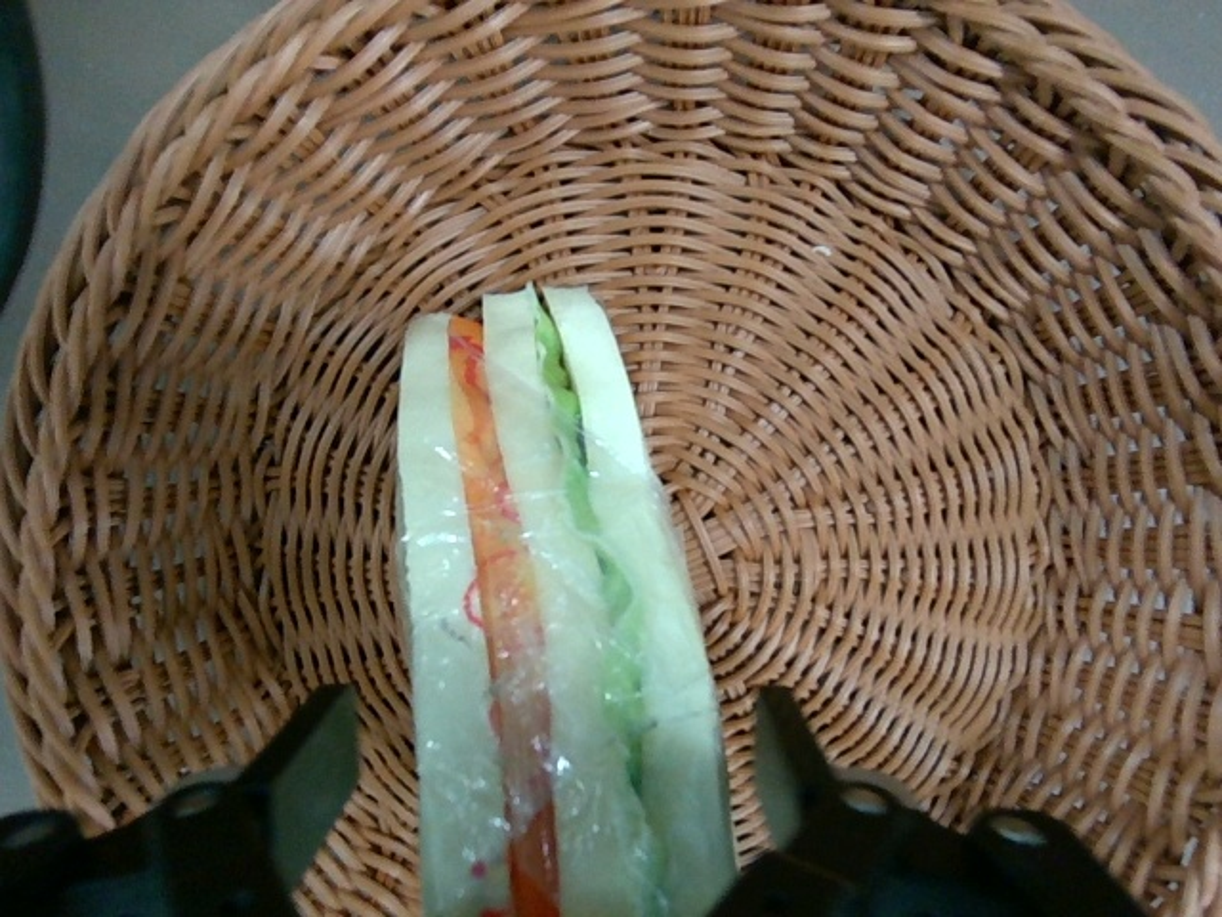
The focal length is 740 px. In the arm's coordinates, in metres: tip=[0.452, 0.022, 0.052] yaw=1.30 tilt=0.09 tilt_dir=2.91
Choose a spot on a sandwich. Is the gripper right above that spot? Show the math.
Sandwich: at (554, 671)
Where the gripper would land: (561, 705)
Offset right in the image ~ 0.002 m
Offset up in the image ~ 0.022 m
Image right, in the arm's axes = (cos(yaw), sin(yaw)) = (cos(1.30), sin(1.30)) = (0.267, 0.964)
Image up, in the arm's axes = (-sin(yaw), cos(yaw)) = (-0.964, 0.267)
Move = offset right * image right + offset up * image up = 0.002 * (0.267, 0.964) + 0.022 * (-0.964, 0.267) = (-0.021, 0.008) m
Goal = tip + move = (0.452, 0.022) + (-0.021, 0.008) = (0.431, 0.030) m
Distance to move = sqrt((-0.021)**2 + 0.008**2) = 0.022 m
Lined up (within 0.02 m)? 0.022 >= 0.02, so no
